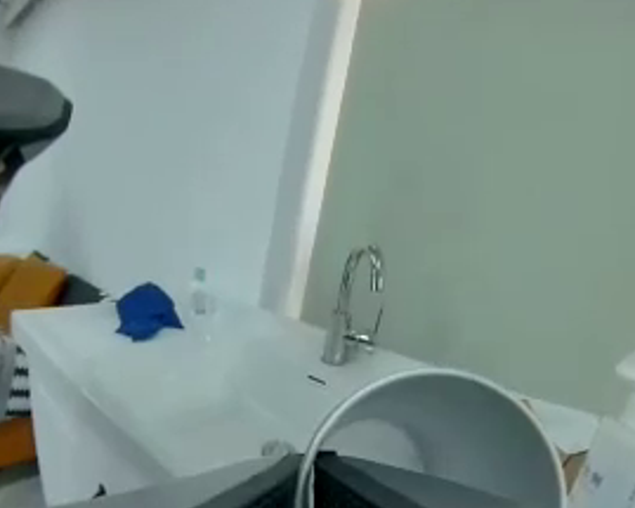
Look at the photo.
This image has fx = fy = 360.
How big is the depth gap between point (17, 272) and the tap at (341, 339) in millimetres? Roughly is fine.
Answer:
838
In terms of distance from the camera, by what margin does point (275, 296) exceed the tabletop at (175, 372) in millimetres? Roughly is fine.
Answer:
376
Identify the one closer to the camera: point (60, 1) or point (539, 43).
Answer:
point (539, 43)
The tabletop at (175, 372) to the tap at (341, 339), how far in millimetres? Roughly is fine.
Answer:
335
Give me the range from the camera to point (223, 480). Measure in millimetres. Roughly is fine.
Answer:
79
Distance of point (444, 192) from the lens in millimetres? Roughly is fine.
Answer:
902
